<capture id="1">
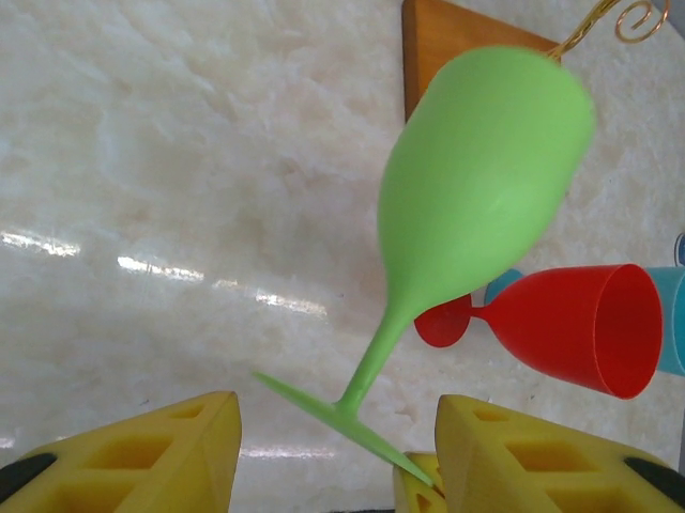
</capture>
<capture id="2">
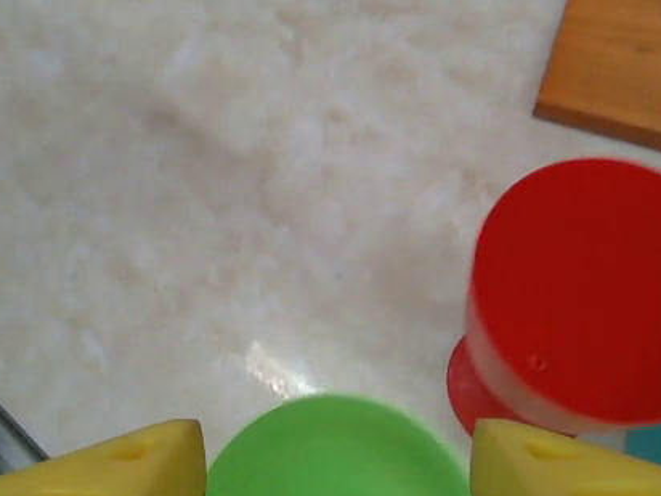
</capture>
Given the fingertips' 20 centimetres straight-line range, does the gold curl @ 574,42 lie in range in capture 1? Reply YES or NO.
NO

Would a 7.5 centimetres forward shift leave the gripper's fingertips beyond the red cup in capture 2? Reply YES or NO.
NO

